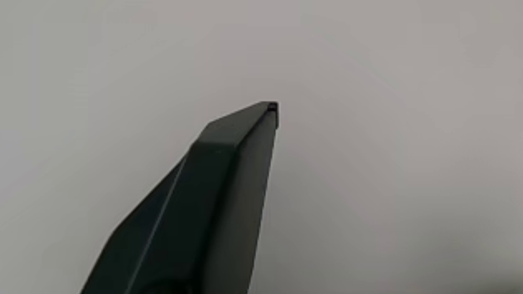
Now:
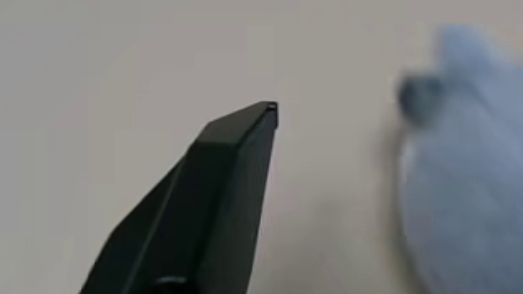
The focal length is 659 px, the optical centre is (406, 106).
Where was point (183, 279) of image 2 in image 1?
on the gripper
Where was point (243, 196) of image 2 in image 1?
on the gripper
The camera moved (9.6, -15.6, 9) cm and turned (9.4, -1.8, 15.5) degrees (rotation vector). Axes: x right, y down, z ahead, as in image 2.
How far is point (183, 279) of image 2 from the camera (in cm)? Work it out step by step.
Same point in image 1: it moves with the camera, so can't triangulate
Estimated depth ~ 7.7 cm
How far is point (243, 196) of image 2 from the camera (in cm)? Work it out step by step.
Same point in image 1: it moves with the camera, so can't triangulate
Estimated depth ~ 10.3 cm
